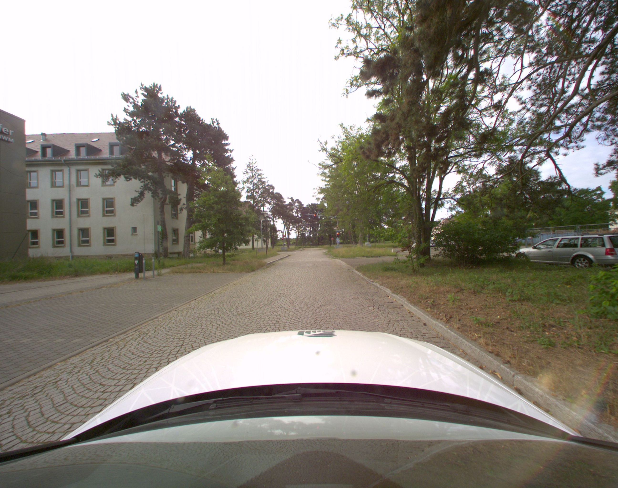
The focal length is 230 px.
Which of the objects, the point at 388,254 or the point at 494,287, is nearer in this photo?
the point at 494,287

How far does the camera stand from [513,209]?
30.3ft

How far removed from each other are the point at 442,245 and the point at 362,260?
9184 mm

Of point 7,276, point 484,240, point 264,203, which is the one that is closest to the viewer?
point 484,240

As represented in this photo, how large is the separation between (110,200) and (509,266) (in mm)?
39190

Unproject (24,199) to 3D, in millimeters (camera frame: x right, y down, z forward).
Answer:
(-18840, -2799, 15107)

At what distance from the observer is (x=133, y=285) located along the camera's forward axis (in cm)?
1027

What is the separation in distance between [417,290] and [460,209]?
27.9 ft

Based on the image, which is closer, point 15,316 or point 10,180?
point 15,316

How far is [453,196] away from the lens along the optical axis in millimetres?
12772

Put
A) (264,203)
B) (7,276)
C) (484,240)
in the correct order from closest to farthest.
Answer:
(484,240) → (7,276) → (264,203)

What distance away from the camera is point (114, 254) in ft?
89.0

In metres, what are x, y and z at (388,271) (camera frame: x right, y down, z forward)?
(3.25, 1.23, 9.95)

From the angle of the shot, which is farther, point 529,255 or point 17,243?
point 17,243

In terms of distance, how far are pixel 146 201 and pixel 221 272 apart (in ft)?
65.2

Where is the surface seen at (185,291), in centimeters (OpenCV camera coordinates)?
(-494, 185, 890)

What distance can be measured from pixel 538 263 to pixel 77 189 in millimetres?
41830

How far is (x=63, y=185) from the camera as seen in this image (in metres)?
27.2

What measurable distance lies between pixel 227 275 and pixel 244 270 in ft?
4.60

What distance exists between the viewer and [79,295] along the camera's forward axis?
27.1 feet

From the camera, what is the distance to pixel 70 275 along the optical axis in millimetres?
12640

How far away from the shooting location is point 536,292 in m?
4.57

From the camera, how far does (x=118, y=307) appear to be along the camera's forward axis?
6.54 m
